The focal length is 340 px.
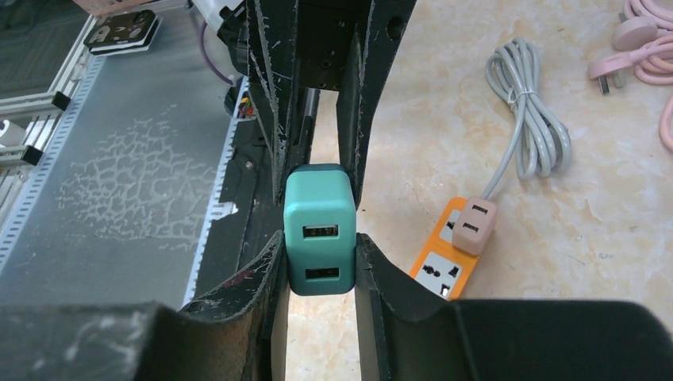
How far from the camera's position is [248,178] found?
0.46 meters

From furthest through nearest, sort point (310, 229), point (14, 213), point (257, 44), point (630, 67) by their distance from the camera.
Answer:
point (14, 213) > point (630, 67) > point (257, 44) > point (310, 229)

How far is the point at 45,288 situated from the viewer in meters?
0.48

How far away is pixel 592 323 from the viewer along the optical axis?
33 mm

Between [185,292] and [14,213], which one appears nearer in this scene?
[185,292]

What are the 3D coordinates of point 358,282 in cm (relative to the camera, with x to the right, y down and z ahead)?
(0.8, 3.2, 12.2)

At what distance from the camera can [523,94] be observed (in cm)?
36.4

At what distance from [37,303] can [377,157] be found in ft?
1.67

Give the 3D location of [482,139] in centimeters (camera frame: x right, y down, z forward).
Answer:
(16.9, -6.2, 39.6)

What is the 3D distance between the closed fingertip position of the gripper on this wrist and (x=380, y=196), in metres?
0.26

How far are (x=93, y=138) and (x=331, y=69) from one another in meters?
0.59

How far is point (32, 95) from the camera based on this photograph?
2.237ft

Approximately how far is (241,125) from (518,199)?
0.38 m

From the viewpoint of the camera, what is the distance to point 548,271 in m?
0.32

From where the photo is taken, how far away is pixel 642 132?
34.9 cm

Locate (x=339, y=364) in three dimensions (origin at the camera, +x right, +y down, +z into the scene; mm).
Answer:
(2, 171, 339)

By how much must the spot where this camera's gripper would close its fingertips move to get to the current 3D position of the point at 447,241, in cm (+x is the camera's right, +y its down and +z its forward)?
(11.0, 2.6, 18.0)

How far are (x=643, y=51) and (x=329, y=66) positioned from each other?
0.37 m

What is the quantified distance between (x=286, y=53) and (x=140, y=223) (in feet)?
1.45

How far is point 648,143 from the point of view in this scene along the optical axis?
0.34 metres

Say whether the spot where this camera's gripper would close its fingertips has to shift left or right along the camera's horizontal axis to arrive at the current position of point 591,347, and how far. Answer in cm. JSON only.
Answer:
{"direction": "right", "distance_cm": 2.8}

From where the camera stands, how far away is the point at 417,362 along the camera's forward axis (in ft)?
0.17

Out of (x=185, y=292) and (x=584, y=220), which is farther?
(x=185, y=292)

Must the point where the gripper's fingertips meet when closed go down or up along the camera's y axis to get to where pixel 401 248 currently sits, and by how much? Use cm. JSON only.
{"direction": "down", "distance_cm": 3.9}

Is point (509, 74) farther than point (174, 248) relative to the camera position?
No

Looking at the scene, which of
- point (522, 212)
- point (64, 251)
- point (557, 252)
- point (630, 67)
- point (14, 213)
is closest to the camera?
point (557, 252)

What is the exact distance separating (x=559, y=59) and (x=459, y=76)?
11.6cm
